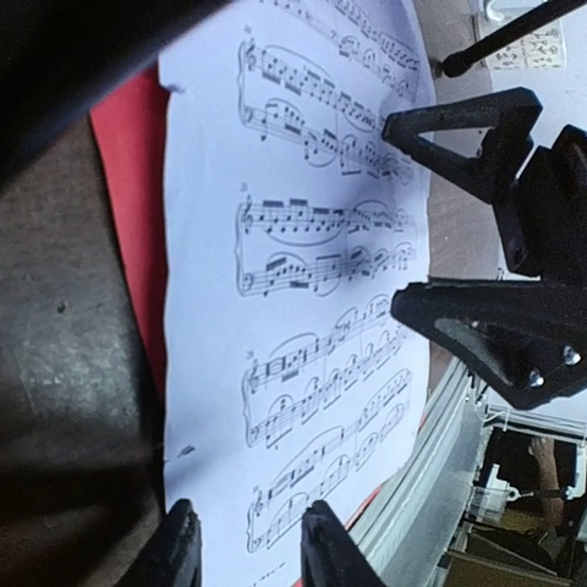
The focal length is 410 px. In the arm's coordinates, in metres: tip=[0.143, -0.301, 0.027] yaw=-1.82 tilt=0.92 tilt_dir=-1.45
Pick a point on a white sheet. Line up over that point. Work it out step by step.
White sheet: pixel (311, 281)
Spot straight below the gripper: (194, 489)
Offset right in the picture ≈ 0.054 m
Offset up in the picture ≈ 0.055 m
Picture right, in the arm's axes = (cos(yaw), sin(yaw)) = (cos(-1.82), sin(-1.82)) = (-0.247, -0.969)
Picture up, in the arm's axes = (-sin(yaw), cos(yaw)) = (0.969, -0.247)
Move = offset right × picture right + offset up × picture up = 0.054 × (-0.247, -0.969) + 0.055 × (0.969, -0.247) = (0.040, -0.066) m
Goal = tip + move = (0.143, -0.301) + (0.040, -0.066) = (0.183, -0.367) m
Distance to move = √(0.040² + (-0.066)²) = 0.077 m
Lined up before moving (within 0.02 m)? 0.077 ≥ 0.02, so no
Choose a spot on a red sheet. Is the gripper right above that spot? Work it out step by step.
Red sheet: pixel (127, 159)
Spot straight below the gripper: (194, 489)
Offset right in the picture ≈ -0.017 m
Offset up in the picture ≈ 0.084 m
Picture right, in the arm's axes = (cos(yaw), sin(yaw)) = (cos(-1.82), sin(-1.82)) = (-0.247, -0.969)
Picture up, in the arm's axes = (-sin(yaw), cos(yaw)) = (0.969, -0.247)
Move = offset right × picture right + offset up × picture up = -0.017 × (-0.247, -0.969) + 0.084 × (0.969, -0.247) = (0.086, -0.004) m
Goal = tip + move = (0.143, -0.301) + (0.086, -0.004) = (0.229, -0.305) m
Distance to move = √(0.086² + (-0.004)²) = 0.086 m
Lined up (within 0.02 m)? 0.086 ≥ 0.02, so no
